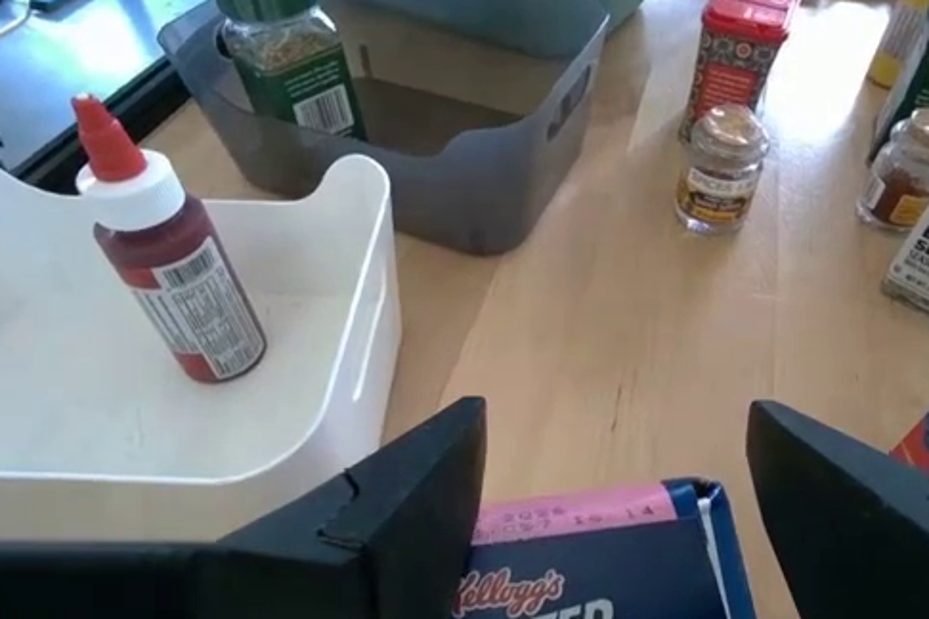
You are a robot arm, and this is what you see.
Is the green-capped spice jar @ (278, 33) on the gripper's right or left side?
left
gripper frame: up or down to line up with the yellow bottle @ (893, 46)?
up
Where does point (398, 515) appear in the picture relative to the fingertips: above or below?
below
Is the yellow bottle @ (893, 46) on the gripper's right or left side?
right
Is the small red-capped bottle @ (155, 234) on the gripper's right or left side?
left
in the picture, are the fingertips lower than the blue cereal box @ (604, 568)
no
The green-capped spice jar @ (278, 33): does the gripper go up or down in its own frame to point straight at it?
up
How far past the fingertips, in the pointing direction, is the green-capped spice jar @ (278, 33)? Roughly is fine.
21 cm
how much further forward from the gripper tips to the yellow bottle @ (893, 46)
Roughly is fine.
37 cm
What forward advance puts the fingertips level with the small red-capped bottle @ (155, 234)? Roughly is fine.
11 cm
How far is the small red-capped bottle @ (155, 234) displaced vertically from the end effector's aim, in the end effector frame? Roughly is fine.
1 cm up
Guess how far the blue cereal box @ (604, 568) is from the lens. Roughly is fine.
10 cm
